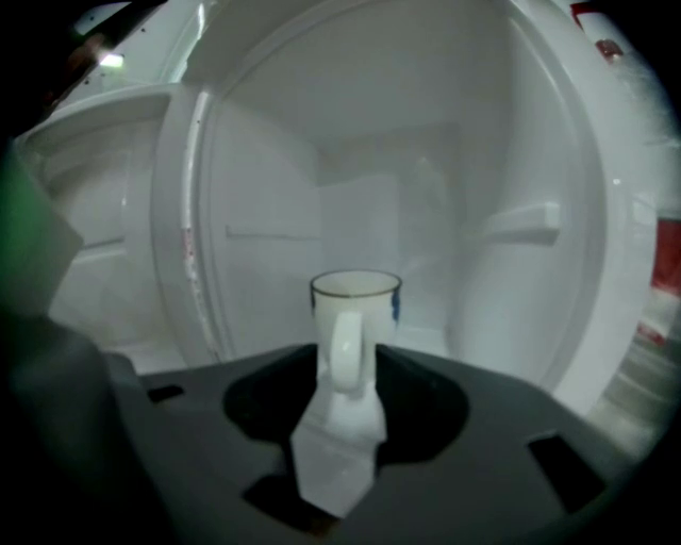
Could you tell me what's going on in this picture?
A wide-angle view over a dark grey gripper shows a white mug with a dark rim in front of an empty, white, moulded compartment.
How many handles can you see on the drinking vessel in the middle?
Just one
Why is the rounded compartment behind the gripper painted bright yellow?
It's not yellow; it's white.
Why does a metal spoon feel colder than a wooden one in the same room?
Metal conducts heat away from your hand faster than wood does.
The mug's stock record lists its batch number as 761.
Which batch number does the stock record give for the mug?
The stock record gives its batch number as 761.
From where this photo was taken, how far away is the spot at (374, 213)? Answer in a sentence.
The spot at (374, 213) sits about 8.1 inches away.
